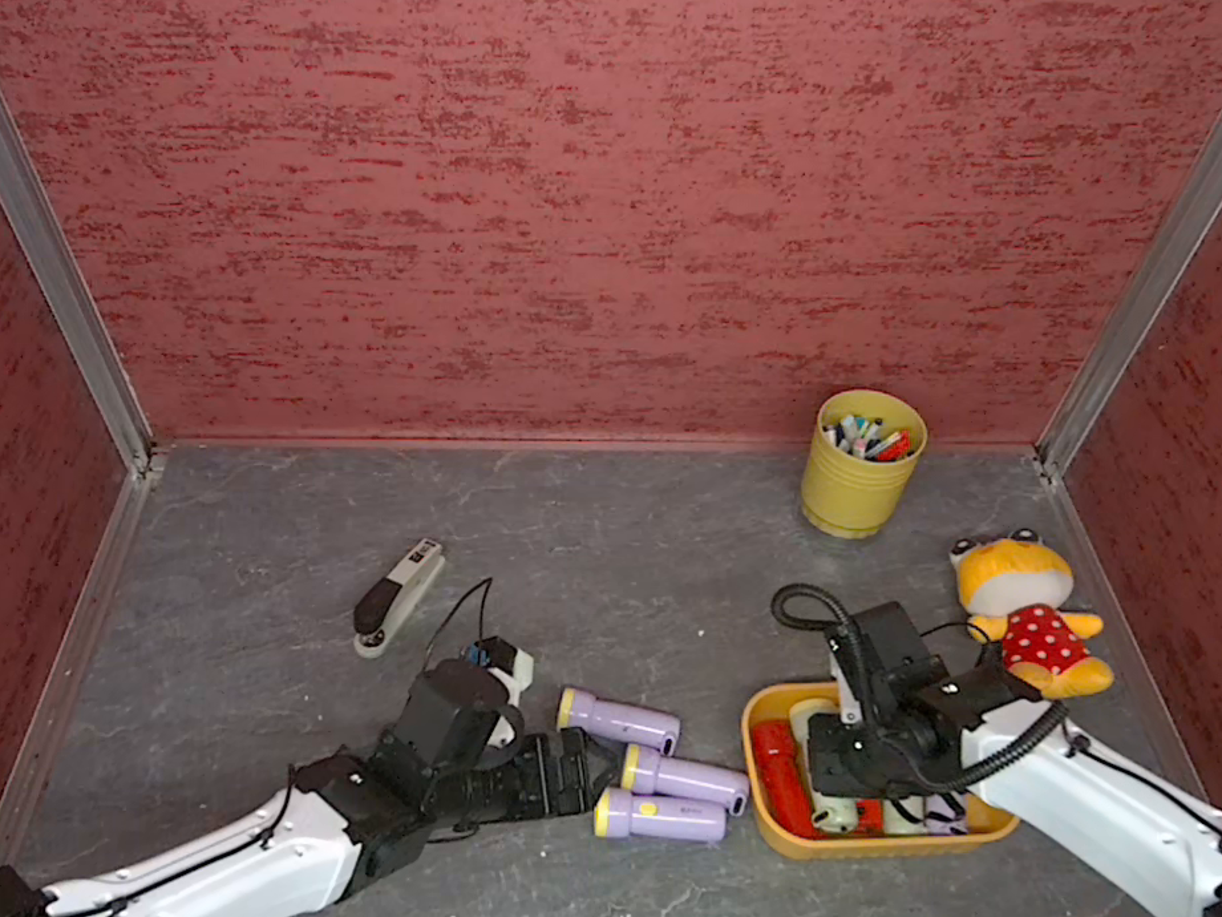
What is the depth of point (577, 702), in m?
0.958
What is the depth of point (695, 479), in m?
1.210
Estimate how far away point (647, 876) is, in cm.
88.8
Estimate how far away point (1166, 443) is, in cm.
105.6
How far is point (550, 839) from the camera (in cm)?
90.9
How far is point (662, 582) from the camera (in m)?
1.107
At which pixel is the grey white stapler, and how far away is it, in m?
(417, 572), 1.059 m
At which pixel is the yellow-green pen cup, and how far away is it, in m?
(864, 451), 1.056 m
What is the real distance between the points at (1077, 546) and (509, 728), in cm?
87.7
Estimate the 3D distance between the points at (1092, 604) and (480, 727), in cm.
80.8
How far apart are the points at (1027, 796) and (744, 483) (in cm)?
66.8
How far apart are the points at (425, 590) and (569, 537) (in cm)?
18.2
